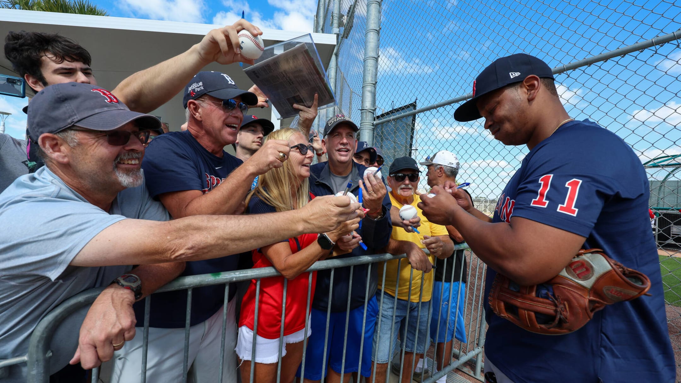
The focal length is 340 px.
Question: Does the fan's eyeglasses @ (x=119, y=136) or the white baseball cap @ (x=442, y=159) sit farther from the camera?
Answer: white baseball cap

Question: Does point (x=134, y=206) or point (x=199, y=90) sit farther from the camera?
Answer: point (x=199, y=90)

Question: Give the depth of the brown leather baseball glove @ (x=568, y=293) relative to the camera. Use cm. Round it.
Answer: 71

